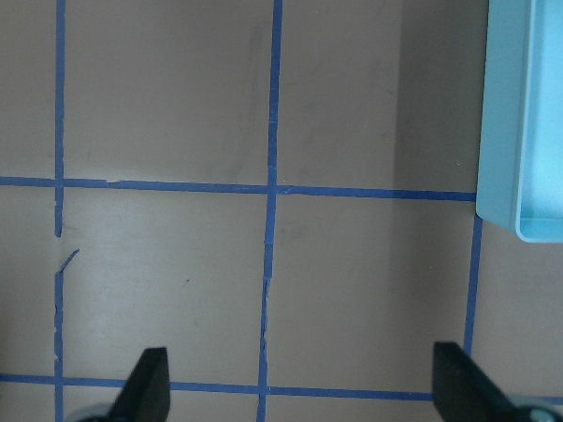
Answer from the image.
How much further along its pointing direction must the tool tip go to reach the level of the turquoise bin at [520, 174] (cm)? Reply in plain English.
Along where the gripper points, the separation between its tips and the turquoise bin is 24.2 centimetres.
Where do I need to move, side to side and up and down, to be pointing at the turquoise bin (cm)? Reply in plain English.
In its own frame, the gripper should go toward the turquoise bin by 22.1 centimetres to the right and 5.7 centimetres up.
